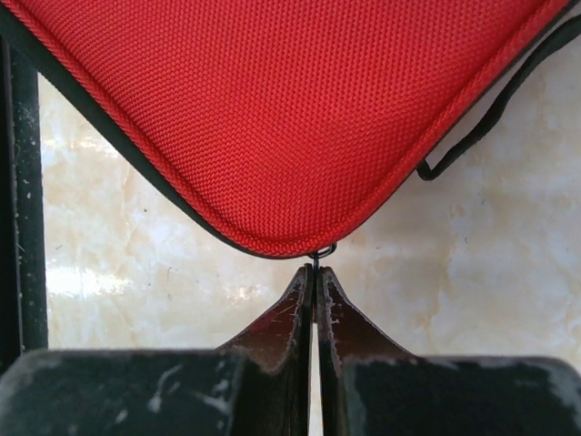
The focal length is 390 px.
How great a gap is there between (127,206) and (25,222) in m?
0.100

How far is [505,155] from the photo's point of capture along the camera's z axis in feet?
0.641

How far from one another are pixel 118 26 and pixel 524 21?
0.367 ft

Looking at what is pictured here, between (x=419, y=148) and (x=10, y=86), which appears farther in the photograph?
(x=10, y=86)

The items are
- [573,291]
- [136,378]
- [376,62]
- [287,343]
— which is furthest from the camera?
[573,291]

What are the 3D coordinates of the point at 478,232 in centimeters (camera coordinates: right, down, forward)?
(10.1, 0.8, 20.2)

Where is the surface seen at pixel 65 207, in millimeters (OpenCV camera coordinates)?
(-147, -7, 271)

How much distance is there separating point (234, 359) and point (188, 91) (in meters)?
0.098

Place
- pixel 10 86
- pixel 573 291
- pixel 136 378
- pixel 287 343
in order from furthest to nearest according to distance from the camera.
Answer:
1. pixel 10 86
2. pixel 573 291
3. pixel 287 343
4. pixel 136 378

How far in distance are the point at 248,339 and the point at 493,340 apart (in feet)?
0.576

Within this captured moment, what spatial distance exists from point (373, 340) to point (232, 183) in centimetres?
6.4

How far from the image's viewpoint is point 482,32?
0.329 feet

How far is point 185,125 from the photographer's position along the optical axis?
0.119 metres

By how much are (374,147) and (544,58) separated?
0.141 metres

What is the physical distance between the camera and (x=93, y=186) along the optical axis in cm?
26.4

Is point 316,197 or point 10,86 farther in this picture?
point 10,86

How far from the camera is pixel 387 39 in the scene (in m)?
0.107

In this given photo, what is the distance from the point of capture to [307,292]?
116 mm

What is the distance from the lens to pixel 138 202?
0.257 metres

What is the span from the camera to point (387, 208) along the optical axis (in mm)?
215

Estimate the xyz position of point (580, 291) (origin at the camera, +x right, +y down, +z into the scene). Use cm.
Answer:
(15.2, 3.9, 19.1)

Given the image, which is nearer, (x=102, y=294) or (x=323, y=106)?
(x=323, y=106)

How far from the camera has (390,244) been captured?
216 mm
